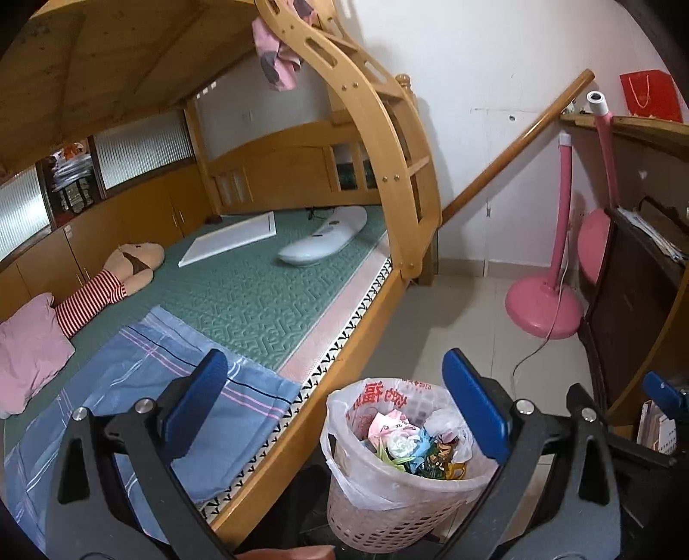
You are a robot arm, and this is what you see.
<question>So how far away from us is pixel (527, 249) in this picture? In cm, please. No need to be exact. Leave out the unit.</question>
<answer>99</answer>
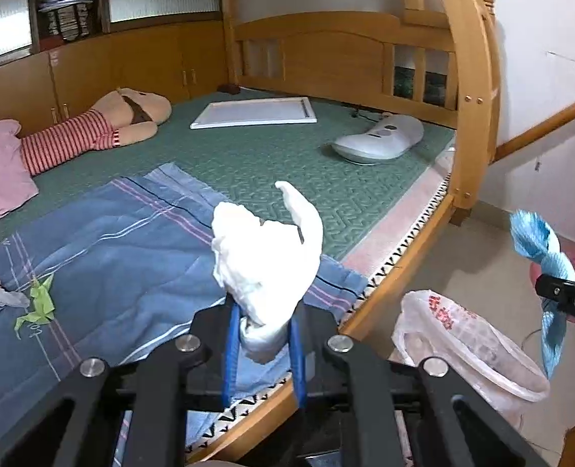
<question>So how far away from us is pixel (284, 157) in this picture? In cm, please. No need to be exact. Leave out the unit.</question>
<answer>88</answer>
